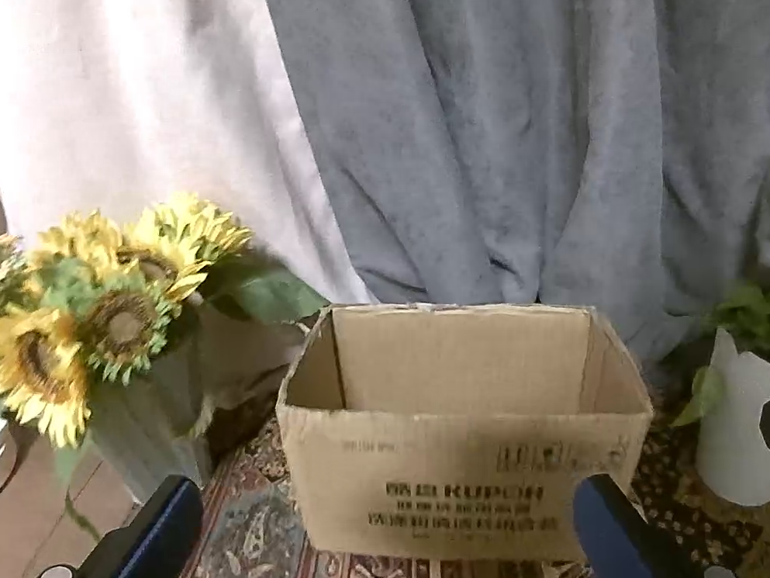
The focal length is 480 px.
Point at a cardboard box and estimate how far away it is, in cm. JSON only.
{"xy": [437, 430], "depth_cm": 26.8}
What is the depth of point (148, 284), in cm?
28.0
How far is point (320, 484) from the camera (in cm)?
30.8
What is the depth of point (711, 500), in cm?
34.8
